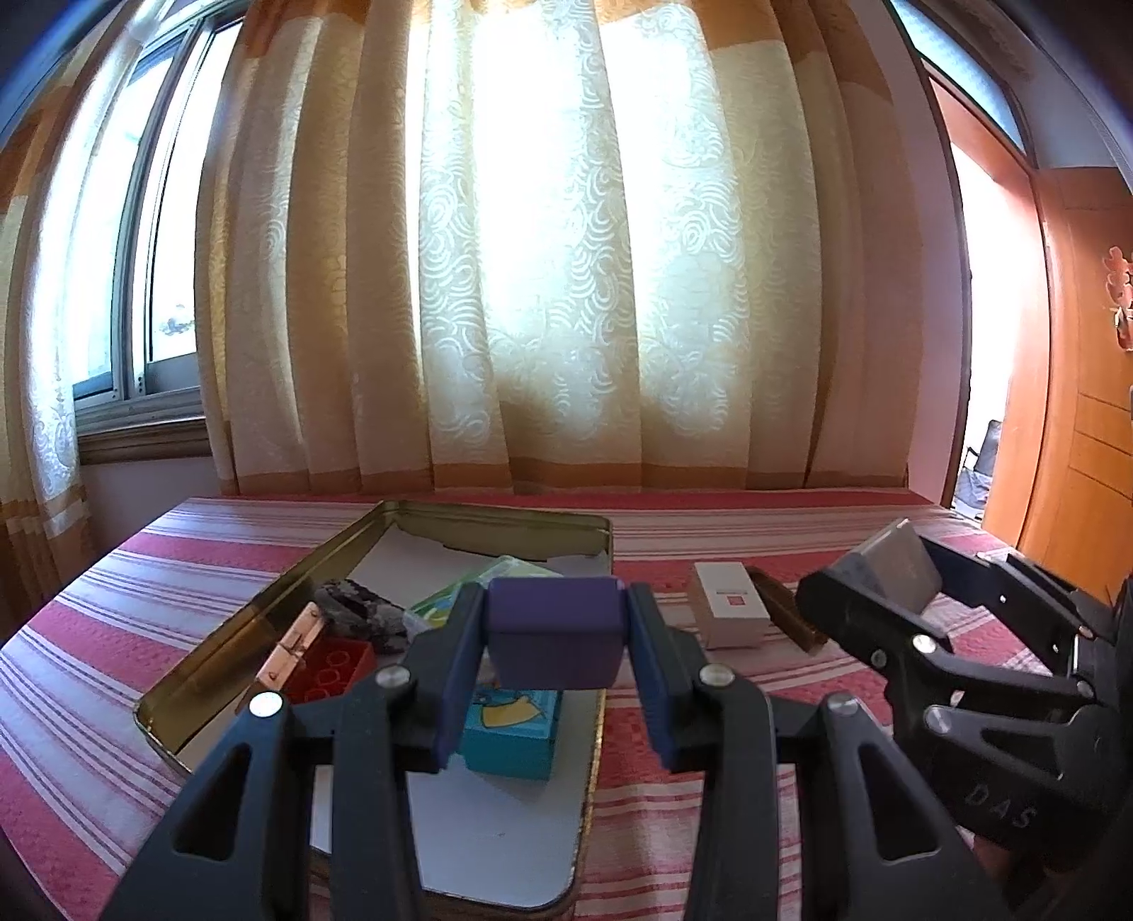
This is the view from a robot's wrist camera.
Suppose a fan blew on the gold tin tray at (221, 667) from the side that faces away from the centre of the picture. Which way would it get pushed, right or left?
right
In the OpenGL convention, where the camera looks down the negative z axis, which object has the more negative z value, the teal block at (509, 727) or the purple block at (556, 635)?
the teal block
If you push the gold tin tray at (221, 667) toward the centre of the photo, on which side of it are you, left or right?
left
